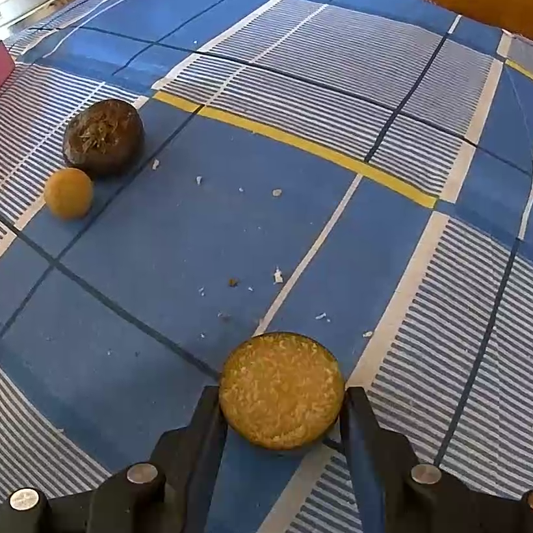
camera range to the checked cloth at (x=486, y=161):
0.17 metres
the cut half fruit at (x=282, y=389) width:
0.03 metres
